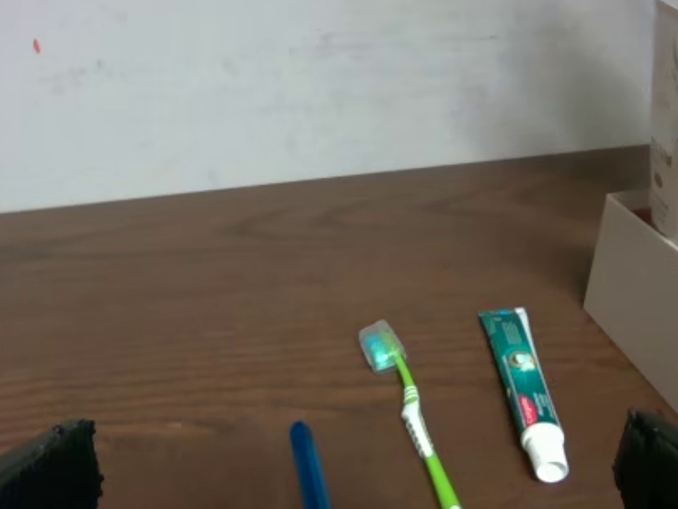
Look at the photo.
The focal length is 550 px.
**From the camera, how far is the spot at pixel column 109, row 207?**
Close to 23.7 in.

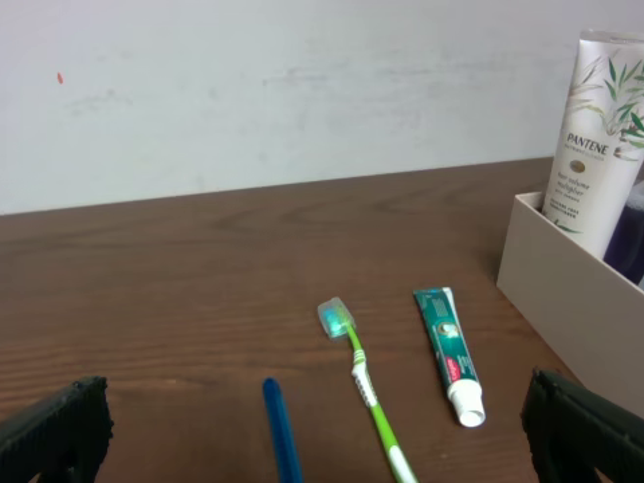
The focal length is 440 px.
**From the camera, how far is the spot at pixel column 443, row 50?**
Close to 22.6 in.

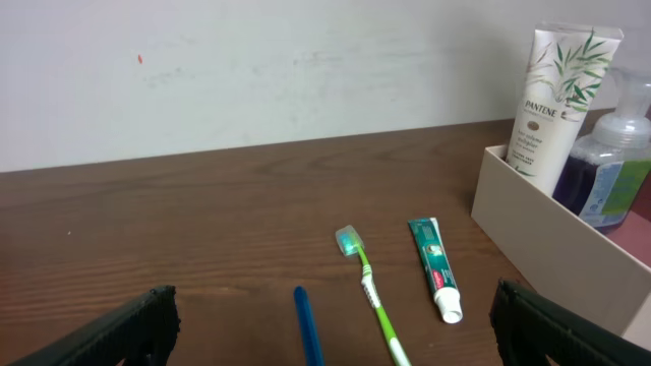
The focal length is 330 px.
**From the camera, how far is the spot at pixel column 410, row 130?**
Close to 25.4 in.

